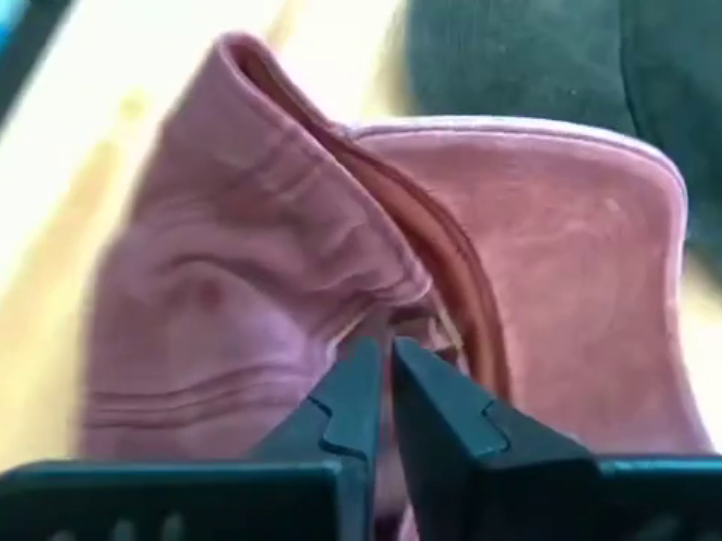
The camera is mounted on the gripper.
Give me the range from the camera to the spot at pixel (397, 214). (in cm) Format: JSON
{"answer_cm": 15.0}
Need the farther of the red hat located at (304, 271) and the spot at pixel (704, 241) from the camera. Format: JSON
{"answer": "spot at pixel (704, 241)"}
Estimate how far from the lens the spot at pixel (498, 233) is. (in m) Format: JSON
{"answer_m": 0.158}
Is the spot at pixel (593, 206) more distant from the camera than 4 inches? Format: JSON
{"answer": true}
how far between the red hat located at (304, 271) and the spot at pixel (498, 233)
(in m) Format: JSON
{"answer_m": 0.063}
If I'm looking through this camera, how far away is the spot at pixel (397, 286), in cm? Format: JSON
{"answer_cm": 14.8}
